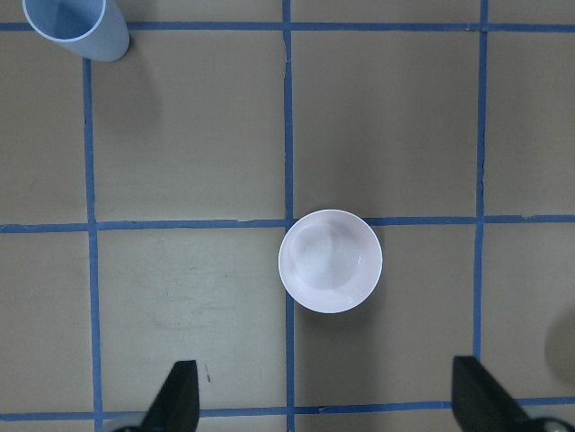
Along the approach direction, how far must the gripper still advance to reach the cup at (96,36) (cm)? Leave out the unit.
27.4
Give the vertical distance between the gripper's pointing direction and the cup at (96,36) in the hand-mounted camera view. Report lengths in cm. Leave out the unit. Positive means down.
-20.7
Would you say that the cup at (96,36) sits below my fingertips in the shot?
no
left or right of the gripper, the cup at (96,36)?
left
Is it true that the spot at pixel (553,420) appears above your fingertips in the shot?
no
